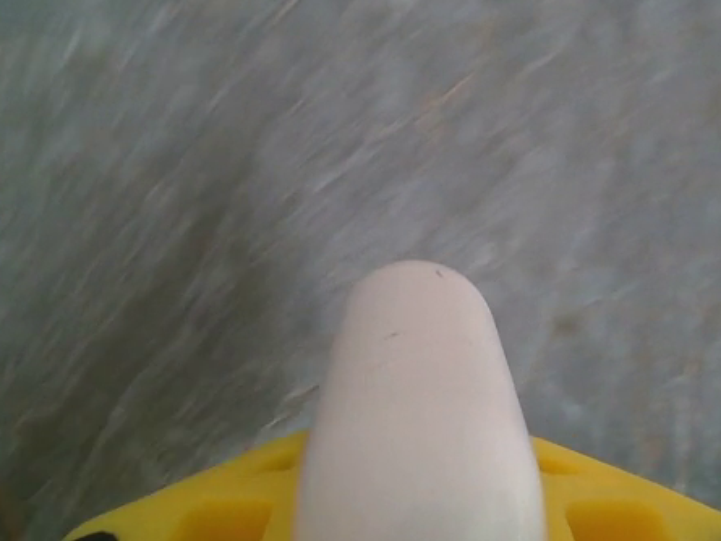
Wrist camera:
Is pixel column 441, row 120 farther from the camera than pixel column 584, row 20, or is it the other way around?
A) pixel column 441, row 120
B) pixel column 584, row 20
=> B
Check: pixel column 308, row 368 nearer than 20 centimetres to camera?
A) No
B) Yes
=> B
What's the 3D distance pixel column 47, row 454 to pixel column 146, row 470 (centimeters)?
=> 1.4 centimetres
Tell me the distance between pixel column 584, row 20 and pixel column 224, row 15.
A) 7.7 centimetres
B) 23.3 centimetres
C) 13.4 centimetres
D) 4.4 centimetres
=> C
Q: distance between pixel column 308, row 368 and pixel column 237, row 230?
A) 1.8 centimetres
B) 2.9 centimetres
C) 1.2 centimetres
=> B
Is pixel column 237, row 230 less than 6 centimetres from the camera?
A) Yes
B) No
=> B
